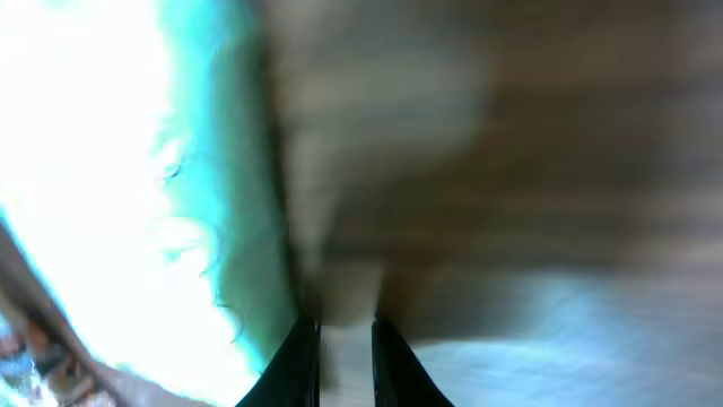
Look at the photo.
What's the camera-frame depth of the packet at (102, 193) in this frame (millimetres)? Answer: 100
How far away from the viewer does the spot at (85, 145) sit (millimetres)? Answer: 94
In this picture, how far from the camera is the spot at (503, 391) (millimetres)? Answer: 92
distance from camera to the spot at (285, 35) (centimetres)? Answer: 7.0
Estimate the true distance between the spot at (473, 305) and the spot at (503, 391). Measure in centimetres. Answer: 2.8
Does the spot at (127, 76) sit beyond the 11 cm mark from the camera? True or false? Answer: False
